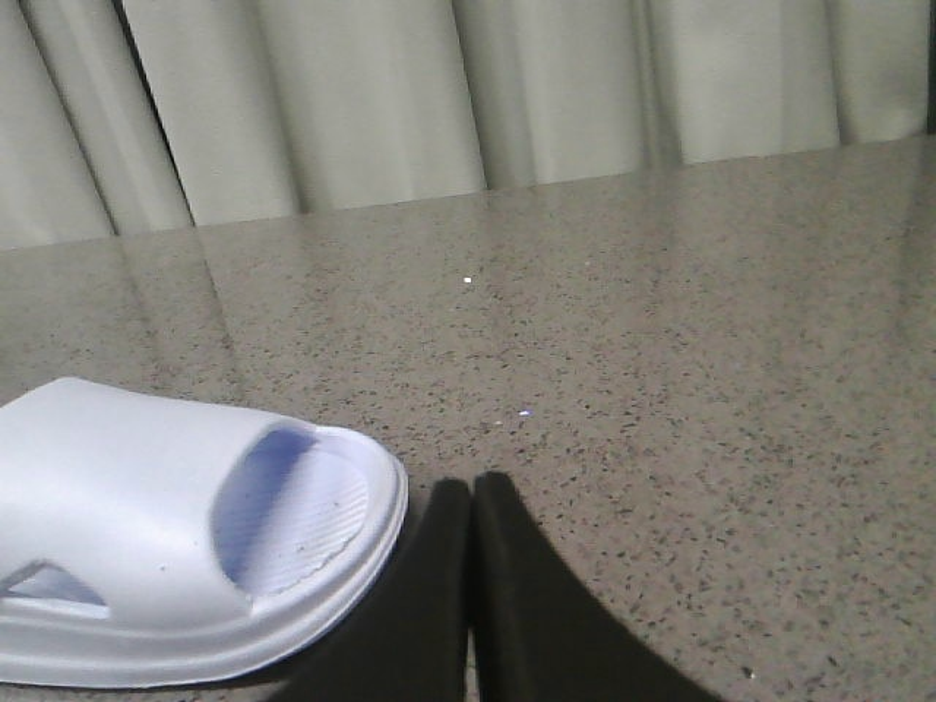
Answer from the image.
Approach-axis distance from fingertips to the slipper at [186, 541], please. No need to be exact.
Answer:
6 cm
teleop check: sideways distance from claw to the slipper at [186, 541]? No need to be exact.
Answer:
left 7 cm
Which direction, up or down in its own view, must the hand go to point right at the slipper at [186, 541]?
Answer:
down
